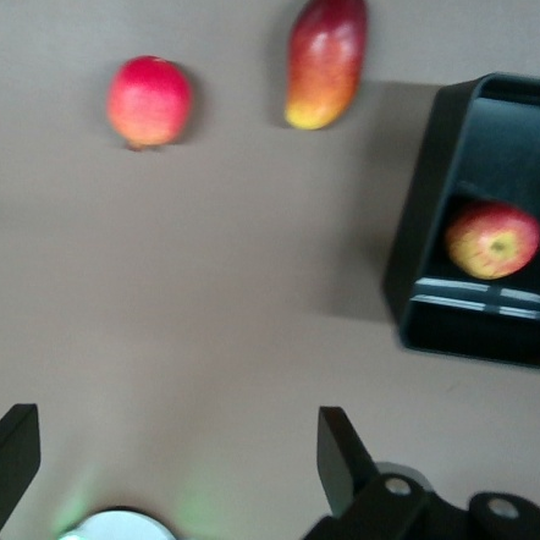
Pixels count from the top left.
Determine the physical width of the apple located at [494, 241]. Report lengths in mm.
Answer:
roughly 76 millimetres
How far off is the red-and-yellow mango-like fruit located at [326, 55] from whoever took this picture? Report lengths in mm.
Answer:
roughly 392 millimetres
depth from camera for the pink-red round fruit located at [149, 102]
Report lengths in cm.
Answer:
roughly 40.5 centimetres
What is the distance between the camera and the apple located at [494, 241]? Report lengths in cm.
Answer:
roughly 42.9 centimetres
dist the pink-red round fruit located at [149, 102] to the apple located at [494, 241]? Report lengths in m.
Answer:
roughly 0.334 metres
